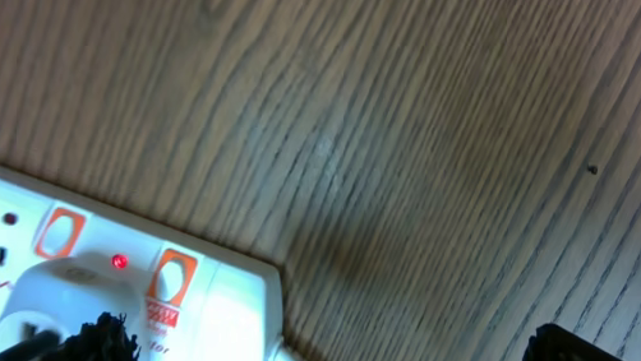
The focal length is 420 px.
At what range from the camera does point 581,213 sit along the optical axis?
6.31 inches

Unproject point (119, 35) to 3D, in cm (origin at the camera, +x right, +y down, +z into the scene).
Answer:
(-9.2, -6.7, 19.6)

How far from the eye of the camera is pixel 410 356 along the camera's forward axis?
0.176 metres

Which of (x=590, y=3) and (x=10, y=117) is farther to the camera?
(x=10, y=117)

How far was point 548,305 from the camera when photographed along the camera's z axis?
16.4 centimetres

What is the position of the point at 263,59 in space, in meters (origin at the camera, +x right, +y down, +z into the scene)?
(-0.024, -0.053, 0.183)

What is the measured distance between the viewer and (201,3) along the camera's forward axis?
0.188 meters

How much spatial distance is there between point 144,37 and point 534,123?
17.4 cm

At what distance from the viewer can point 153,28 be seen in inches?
7.59

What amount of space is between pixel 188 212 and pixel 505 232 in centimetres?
13.9

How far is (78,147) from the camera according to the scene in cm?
20.3

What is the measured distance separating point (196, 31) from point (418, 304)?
0.508 feet

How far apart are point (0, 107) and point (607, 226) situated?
28.2 cm

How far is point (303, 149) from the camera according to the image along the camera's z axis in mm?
181

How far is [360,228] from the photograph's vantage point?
17.7 cm

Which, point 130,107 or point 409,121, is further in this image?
point 130,107

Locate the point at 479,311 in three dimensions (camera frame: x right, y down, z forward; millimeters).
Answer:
(67, 55, 170)

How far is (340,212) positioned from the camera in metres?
0.179

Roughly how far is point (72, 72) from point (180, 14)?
0.061 metres

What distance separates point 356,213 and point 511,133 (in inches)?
2.81

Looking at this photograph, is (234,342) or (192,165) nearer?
(234,342)
